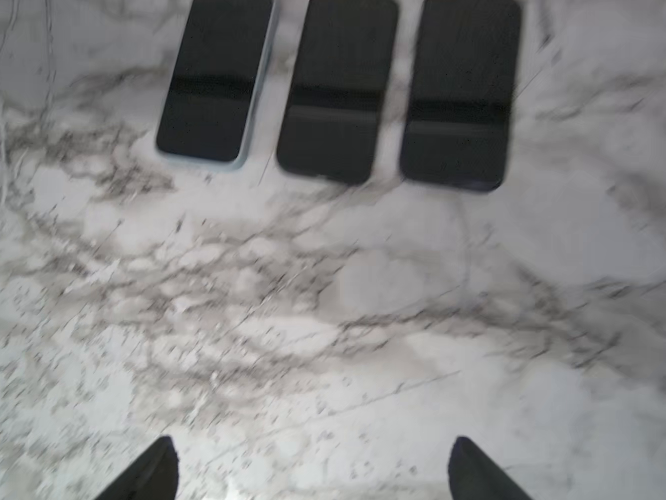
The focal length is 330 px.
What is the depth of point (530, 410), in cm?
21.4
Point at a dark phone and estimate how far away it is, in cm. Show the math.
Pixel: (469, 33)
Opposite edges: (412, 81), (512, 96)
Size in the image = √((512 - 412)² + (96 - 81)²) = 101 px
Actual size ≈ 7.2 cm
Distance = focal length · actual size / size in the image = 330 · 7.2 / 101 = 23.5 cm
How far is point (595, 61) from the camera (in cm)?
25.1
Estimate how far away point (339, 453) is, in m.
0.22
